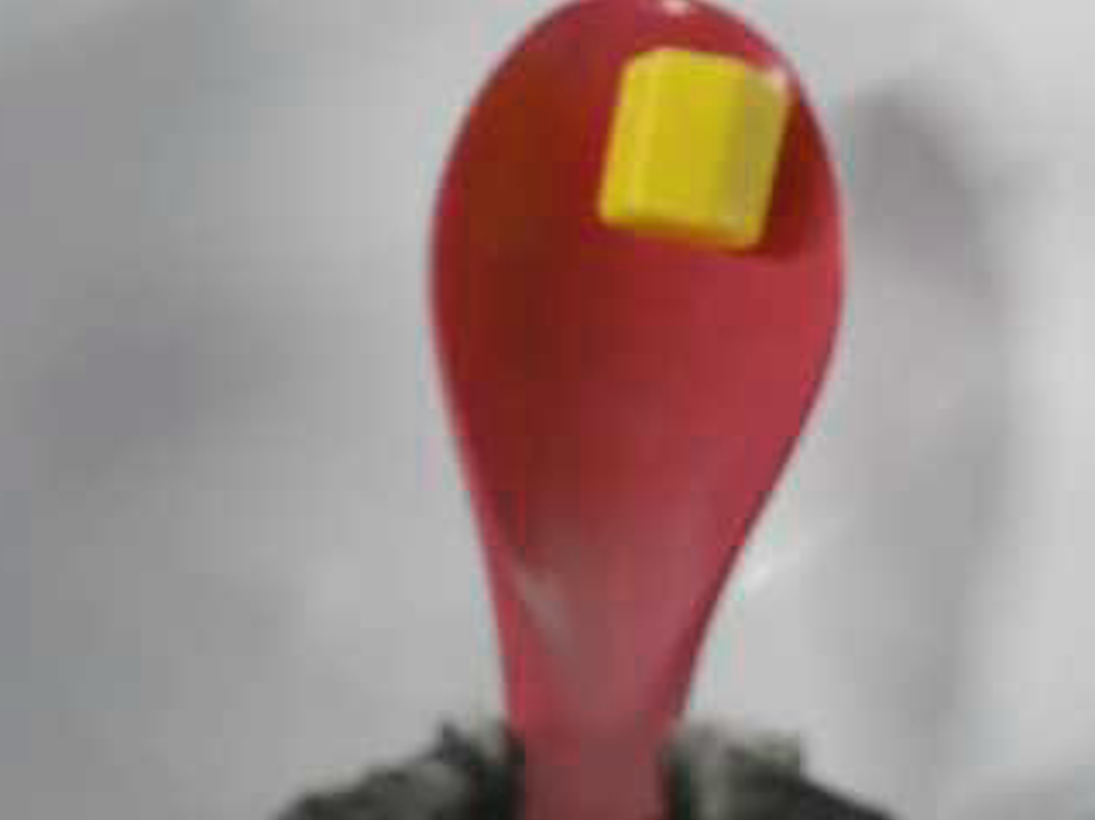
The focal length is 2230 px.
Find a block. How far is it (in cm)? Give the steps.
Position in the image: (695, 145)
Opposite edges: (674, 238), (715, 54)
Apparent span = √((715 - 674)² + (238 - 54)²) = 189 px
True span ≈ 1.4 cm
Depth = focal length × true span / apparent span = 2230 × 1.4 / 189 = 16.5 cm
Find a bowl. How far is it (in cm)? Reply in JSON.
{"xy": [18, 348], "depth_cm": 23.0}
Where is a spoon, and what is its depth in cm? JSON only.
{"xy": [629, 385], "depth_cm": 16.9}
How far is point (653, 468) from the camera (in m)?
0.167
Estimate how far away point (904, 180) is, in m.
0.234
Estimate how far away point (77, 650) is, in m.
0.222
